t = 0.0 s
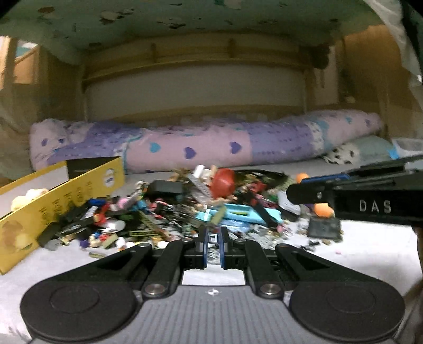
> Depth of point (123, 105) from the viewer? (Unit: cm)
Roughly 139.6 cm.
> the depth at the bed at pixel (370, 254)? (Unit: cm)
Roughly 21.6 cm.
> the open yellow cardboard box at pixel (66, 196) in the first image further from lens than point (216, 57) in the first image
Nope.
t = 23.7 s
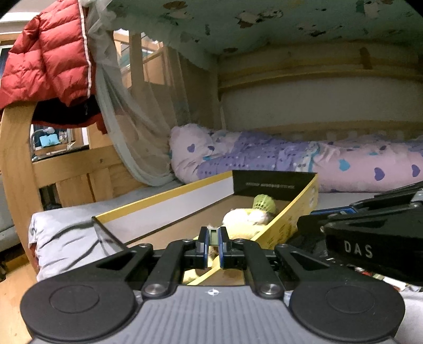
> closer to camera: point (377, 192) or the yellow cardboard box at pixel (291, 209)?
The yellow cardboard box at pixel (291, 209).
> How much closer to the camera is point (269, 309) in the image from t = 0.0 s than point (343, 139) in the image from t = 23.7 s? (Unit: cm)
115.5 cm.
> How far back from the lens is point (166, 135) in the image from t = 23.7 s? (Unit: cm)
Roughly 96.9 cm.
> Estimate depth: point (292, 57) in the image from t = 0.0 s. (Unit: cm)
Roughly 135.7 cm.
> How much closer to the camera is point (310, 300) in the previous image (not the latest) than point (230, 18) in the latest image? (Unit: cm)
71.3 cm.
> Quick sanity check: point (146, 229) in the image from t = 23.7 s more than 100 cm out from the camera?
Nope.
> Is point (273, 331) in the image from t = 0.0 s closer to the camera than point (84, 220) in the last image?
Yep.
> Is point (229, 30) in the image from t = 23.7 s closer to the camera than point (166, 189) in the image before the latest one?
Nope.
